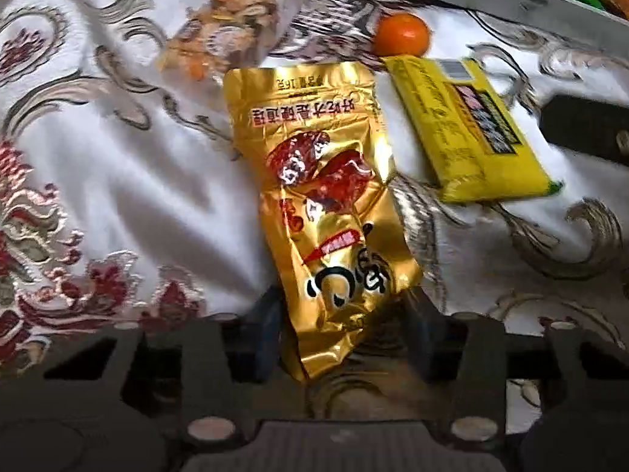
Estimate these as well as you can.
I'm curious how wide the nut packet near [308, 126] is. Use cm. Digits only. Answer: 4.2
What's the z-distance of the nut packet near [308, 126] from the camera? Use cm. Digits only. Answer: 14.4
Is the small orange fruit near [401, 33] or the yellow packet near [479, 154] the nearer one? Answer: yellow packet
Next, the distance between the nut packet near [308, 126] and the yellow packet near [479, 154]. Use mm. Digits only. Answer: 84
